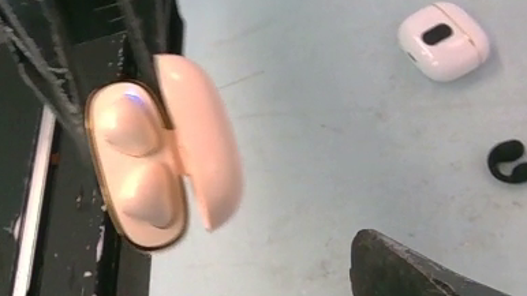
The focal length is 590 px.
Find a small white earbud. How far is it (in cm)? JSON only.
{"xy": [145, 199], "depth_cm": 16.3}
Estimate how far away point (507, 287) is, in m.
0.32
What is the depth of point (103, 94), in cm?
17.7
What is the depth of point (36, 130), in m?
0.44
